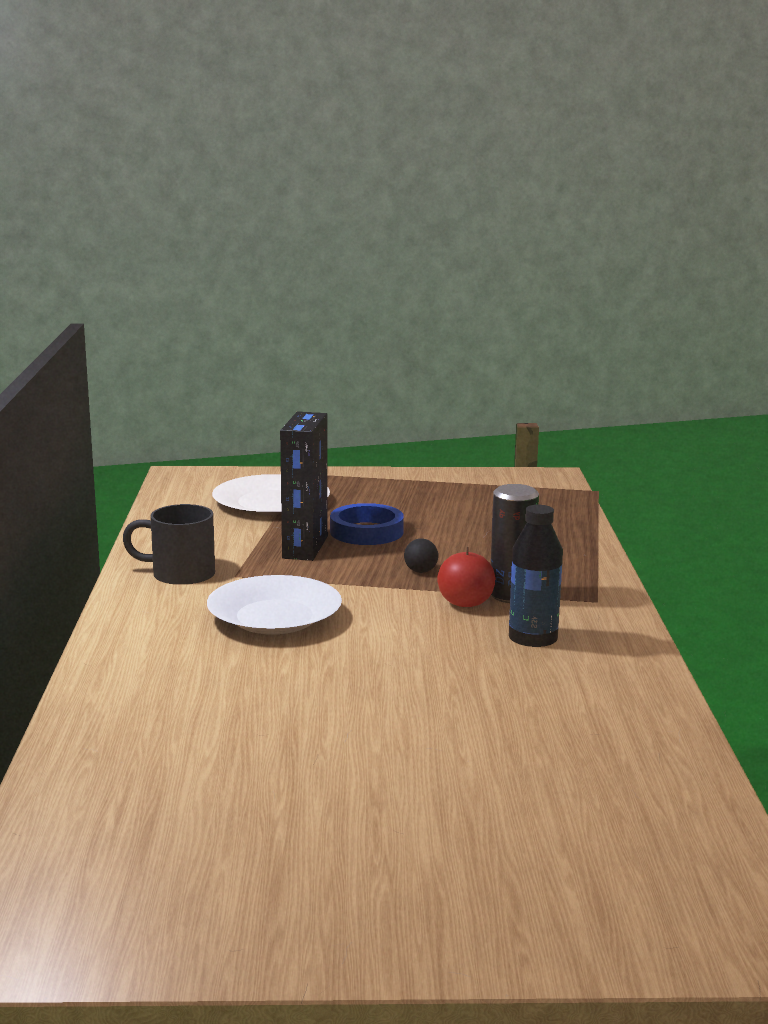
Q1. What is the depth value of the mug located at (178, 543)? Reply in plain English.
A1. The photo places the mug located at (178, 543) at a depth of 1.59 meters.

Q2. I'd like the distance from the camera to the ball located at (421, 555). Reply in plain English.
A2. The z-distance from the camera to the ball located at (421, 555) is 1.63 meters.

Q3. Let me know the depth of the box located at (304, 485). Reply in plain English.
A3. Measured from the camera, the box located at (304, 485) is 1.65 meters away.

Q4. How far is the plate located at (274, 603) from me, looking through this camera? Reply in plain English.
A4. From the lens, the plate located at (274, 603) is about 1.55 meters away.

